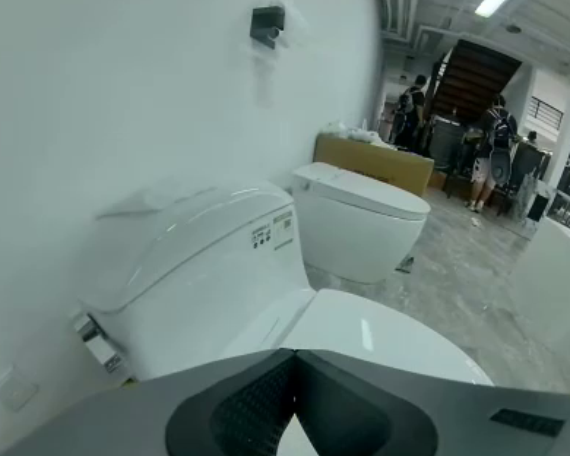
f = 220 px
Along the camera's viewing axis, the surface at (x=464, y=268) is 138.2 cm out.
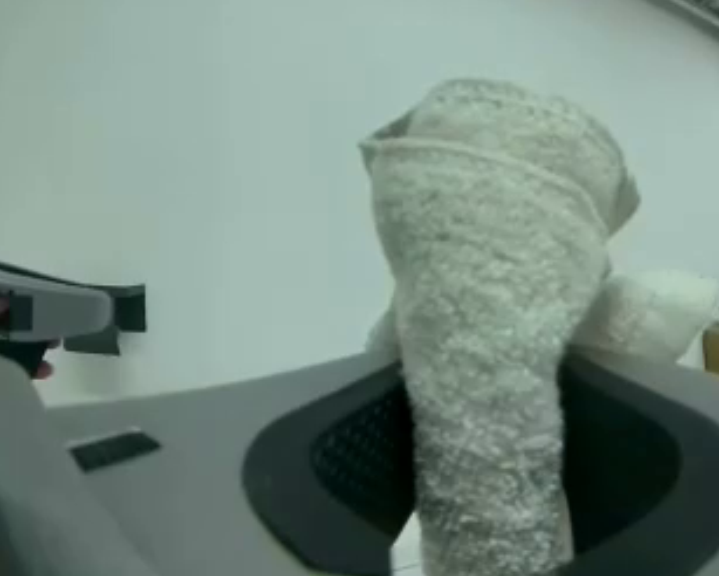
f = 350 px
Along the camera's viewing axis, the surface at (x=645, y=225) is 106.1 cm out.
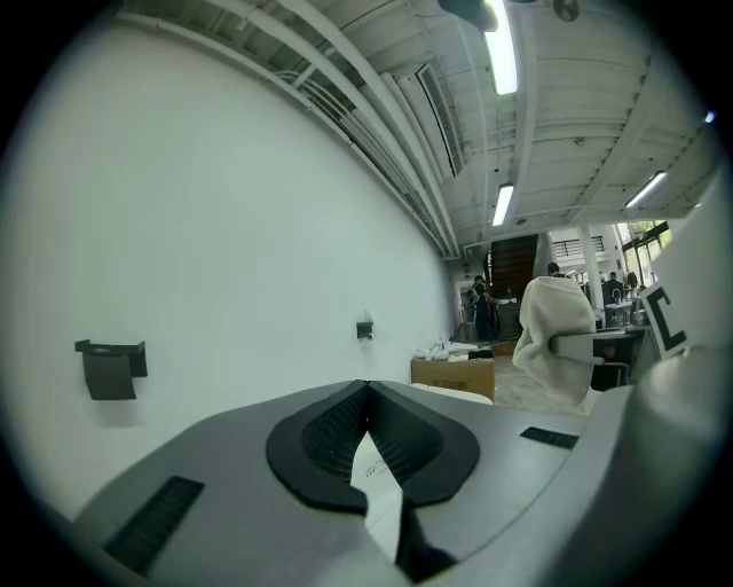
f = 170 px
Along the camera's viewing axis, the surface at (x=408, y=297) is 192.8 cm out.
